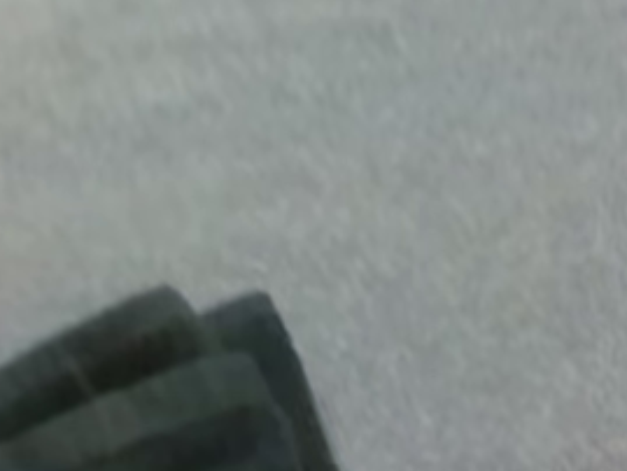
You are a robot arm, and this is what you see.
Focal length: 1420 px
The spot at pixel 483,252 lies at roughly 0.488 m from the camera.
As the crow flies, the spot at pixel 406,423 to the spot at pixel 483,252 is 0.068 m.
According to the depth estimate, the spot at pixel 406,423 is 0.460 m from the camera.
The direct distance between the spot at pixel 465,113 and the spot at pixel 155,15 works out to 0.125 m.
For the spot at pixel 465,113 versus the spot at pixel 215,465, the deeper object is the spot at pixel 465,113.
